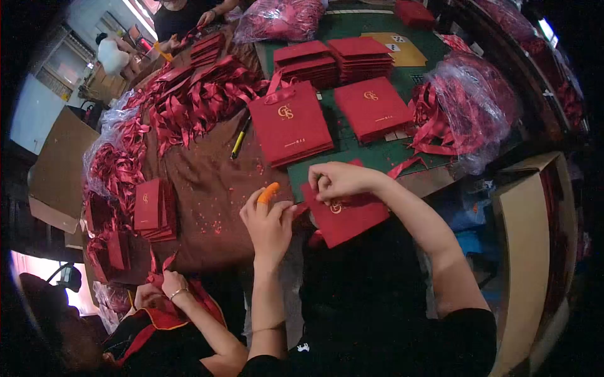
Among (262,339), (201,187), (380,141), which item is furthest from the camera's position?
(201,187)

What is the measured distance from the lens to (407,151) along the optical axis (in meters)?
0.382

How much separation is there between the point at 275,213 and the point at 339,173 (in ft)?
0.422

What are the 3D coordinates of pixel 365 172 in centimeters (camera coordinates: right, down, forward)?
(10.9, -2.9, 31.7)

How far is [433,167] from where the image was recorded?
0.368 meters

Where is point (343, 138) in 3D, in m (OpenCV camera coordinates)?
(0.093, -0.113, 0.412)

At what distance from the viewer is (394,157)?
15.18 inches

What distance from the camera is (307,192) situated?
39.1 centimetres

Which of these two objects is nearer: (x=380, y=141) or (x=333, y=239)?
(x=333, y=239)

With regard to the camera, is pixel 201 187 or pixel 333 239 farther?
pixel 201 187

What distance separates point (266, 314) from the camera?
33.2 centimetres

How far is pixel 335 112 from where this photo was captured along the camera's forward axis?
1.404ft

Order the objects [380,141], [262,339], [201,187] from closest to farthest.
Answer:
[262,339]
[380,141]
[201,187]

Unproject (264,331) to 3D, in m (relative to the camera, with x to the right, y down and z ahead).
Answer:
(-0.075, 0.291, 0.312)

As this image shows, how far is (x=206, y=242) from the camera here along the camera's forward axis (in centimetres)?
43.5

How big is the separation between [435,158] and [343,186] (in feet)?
0.822

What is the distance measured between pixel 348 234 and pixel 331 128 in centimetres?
23.4

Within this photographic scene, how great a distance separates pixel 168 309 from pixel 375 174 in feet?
2.010

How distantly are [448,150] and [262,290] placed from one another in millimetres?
516

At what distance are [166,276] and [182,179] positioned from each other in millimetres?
272

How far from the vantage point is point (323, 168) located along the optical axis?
0.351 metres

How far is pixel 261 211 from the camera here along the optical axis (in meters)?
0.328
